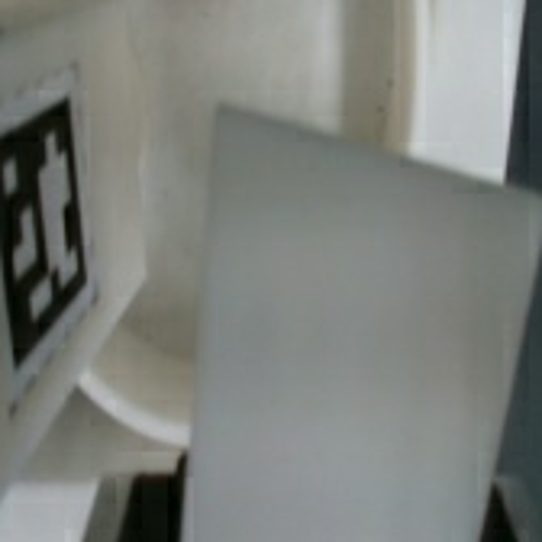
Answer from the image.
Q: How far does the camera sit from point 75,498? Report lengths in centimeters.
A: about 13.0 cm
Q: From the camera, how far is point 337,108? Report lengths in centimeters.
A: about 13.5 cm
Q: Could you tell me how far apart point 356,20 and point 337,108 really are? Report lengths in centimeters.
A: about 1.4 cm
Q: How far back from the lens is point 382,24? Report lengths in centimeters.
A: about 13.0 cm
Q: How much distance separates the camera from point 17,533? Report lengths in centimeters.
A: about 13.1 cm
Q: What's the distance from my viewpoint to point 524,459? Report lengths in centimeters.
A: about 17.3 cm
